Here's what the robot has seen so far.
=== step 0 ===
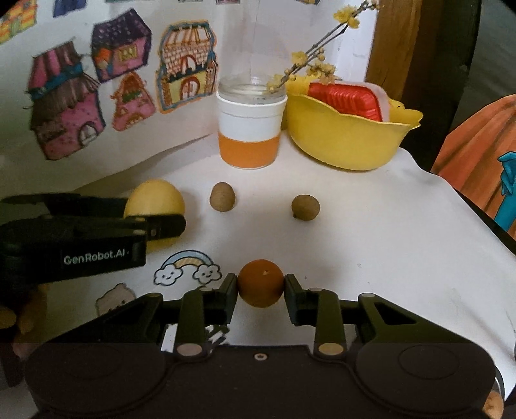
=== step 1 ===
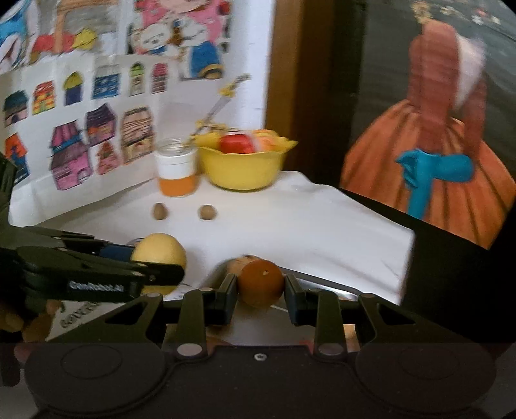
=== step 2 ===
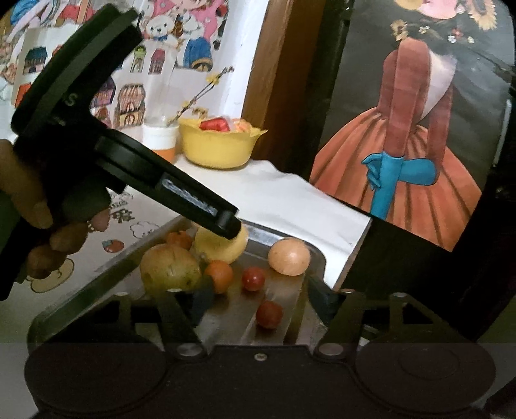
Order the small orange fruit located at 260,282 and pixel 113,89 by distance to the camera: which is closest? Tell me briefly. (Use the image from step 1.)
The small orange fruit located at 260,282 sits closer.
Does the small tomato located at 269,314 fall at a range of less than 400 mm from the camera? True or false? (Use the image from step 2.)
true
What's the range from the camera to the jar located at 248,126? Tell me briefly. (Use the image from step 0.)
Looks like 254 mm.
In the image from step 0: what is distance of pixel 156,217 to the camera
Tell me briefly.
151 mm, roughly.
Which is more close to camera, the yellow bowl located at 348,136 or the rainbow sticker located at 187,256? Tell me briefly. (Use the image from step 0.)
The rainbow sticker, I think.
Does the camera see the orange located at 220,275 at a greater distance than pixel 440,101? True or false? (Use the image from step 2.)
false
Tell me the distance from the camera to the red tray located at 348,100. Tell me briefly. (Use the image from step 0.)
Its depth is about 260 mm.
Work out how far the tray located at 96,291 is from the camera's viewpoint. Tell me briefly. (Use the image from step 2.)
184 mm from the camera.
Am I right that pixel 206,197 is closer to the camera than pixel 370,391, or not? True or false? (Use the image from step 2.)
false
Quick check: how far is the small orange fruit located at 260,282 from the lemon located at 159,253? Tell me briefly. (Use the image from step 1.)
Close to 106 mm.
